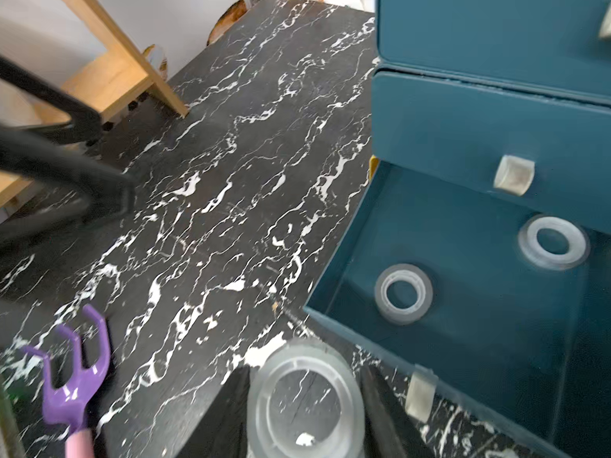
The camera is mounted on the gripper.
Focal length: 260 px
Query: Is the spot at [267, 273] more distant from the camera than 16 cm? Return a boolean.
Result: true
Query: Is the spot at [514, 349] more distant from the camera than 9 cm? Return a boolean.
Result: true
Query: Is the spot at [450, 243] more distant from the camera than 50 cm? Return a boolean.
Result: false
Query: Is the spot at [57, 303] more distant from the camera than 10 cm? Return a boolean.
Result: true
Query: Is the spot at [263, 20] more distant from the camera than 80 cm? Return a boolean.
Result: false
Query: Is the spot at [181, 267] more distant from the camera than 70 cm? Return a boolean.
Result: false
